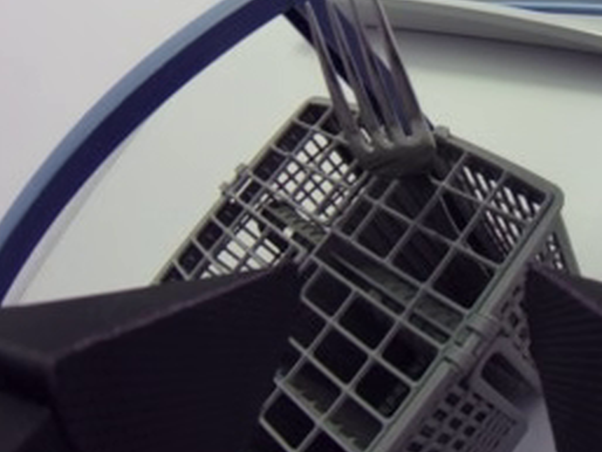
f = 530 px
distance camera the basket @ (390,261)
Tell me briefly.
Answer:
The distance from the camera to the basket @ (390,261) is 18.3 cm.
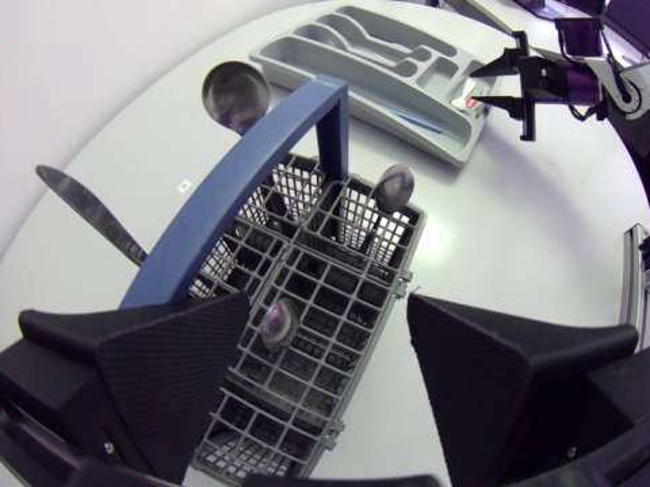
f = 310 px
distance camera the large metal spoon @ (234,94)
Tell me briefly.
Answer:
The distance from the camera to the large metal spoon @ (234,94) is 16.3 cm.
